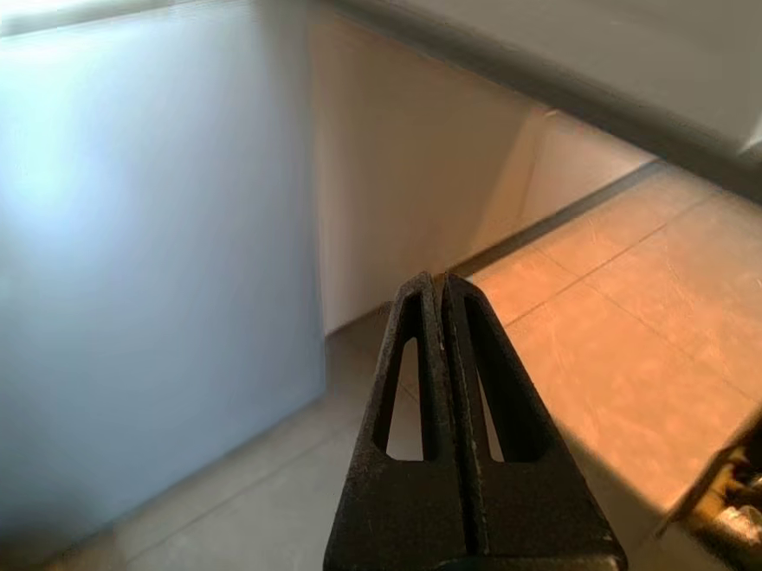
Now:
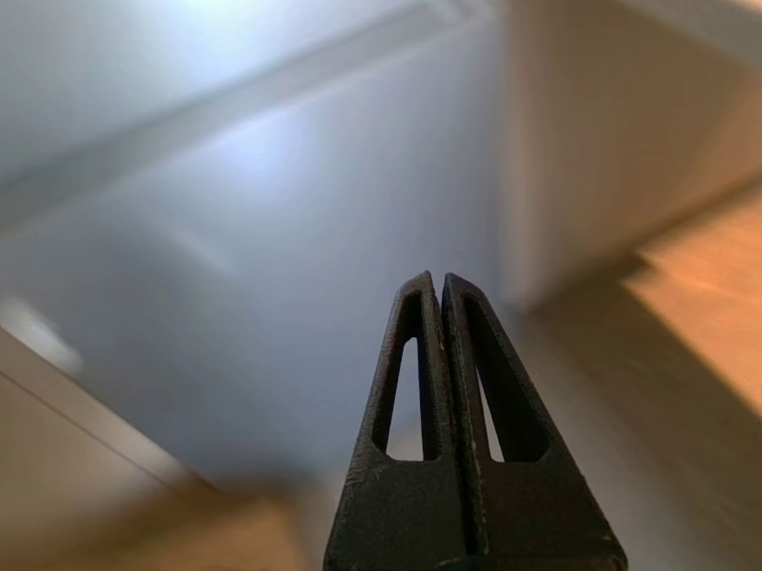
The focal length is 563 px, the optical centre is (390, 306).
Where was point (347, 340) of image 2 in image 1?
[148, 349]
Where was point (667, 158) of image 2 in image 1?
[457, 194]
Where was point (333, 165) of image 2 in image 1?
[132, 136]
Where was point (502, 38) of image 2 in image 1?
[305, 36]
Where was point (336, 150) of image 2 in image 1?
[135, 119]
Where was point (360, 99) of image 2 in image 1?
[163, 67]
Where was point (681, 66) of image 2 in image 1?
[462, 108]
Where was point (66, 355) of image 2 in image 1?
out of view
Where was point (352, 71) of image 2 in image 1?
[154, 35]
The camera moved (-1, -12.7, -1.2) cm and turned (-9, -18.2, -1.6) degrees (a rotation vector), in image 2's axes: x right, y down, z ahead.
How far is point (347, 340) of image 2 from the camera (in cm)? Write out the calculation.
In image 1: (148, 349)
Lens distortion: small
With the camera's turn undone = (148, 349) rotated by (9, 18.2, 1.6) degrees = (340, 256)
Shift in y = 256 - 340 = -84 px
Pixels from centre = 256 - 306 = -50 px
Depth = (focal length * move down - pixels from centre * move ahead) / shift = (563 * (-12.7) - (-50) * (-1.2)) / (-84) = (-7150.1 - 60) / (-84) = -7210.1 / (-84) = 85.8 cm
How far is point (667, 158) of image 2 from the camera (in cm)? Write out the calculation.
In image 1: (457, 194)
Lens distortion: small
With the camera's turn undone = (457, 194) rotated by (9, 18.2, 1.6) degrees = (666, 86)
Shift in y = 86 - 158 = -72 px
Pixels from centre = 86 - 306 = -220 px
Depth = (focal length * move down - pixels from centre * move ahead) / shift = (563 * (-12.7) - (-220) * (-1.2)) / (-72) = (-7150.1 - 264) / (-72) = -7414.1 / (-72) = 103.0 cm
